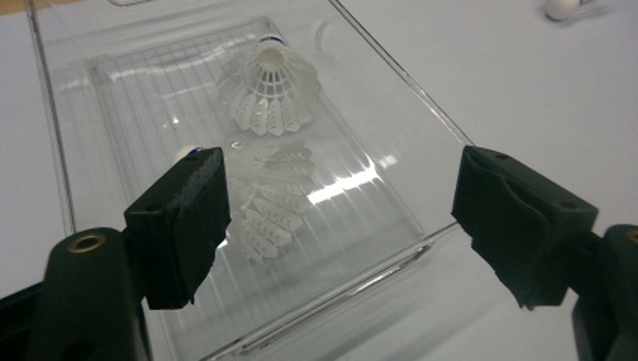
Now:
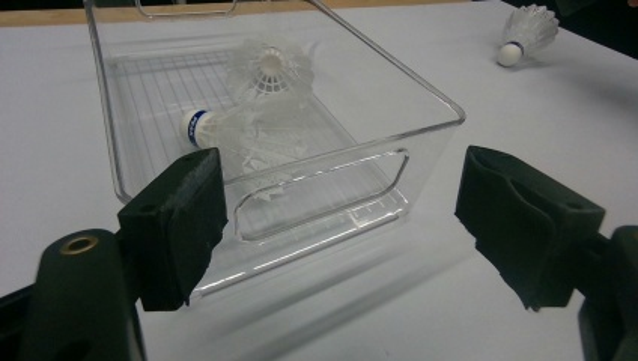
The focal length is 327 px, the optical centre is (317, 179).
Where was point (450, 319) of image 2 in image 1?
out of view
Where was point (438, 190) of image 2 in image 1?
hidden
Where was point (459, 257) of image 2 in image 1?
[485, 307]
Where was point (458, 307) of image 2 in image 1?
out of view
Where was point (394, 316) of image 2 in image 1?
out of view
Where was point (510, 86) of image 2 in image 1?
[559, 49]
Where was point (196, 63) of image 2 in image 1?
[184, 54]
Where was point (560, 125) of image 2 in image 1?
[618, 105]
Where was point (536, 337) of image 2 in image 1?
out of view
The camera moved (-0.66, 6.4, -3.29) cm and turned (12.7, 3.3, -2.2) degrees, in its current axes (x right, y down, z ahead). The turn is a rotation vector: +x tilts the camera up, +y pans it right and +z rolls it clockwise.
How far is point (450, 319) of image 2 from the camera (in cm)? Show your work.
Match in image 1: out of view, so can't triangulate
Estimated depth ≈ 16.7 cm
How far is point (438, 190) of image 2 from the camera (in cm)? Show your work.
Match in image 1: hidden, so can't triangulate
Estimated depth ≈ 23.4 cm
